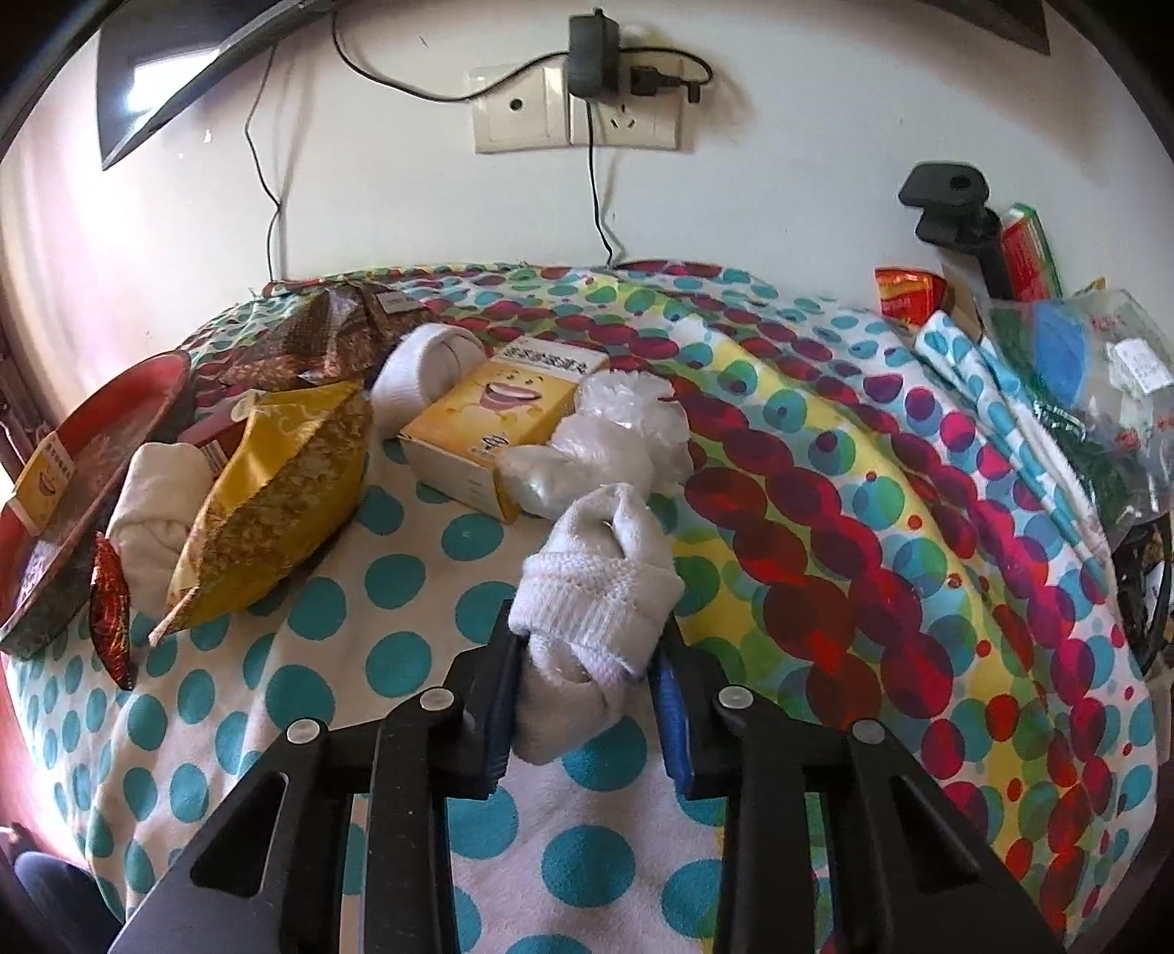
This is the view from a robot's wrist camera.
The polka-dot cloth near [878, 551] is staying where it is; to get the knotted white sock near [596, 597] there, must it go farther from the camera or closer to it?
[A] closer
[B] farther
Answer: [B] farther
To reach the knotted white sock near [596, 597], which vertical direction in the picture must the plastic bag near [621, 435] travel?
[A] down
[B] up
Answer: [A] down
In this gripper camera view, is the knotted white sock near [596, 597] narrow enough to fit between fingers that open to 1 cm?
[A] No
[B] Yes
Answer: [A] No
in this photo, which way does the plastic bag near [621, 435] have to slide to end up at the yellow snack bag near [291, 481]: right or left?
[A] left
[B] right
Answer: [A] left
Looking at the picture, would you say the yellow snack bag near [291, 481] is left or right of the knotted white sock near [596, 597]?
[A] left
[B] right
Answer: [A] left
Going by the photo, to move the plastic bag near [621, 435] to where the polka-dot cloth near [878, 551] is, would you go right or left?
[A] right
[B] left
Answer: [A] right
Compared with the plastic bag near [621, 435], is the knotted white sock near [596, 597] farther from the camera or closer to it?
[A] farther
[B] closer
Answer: [B] closer
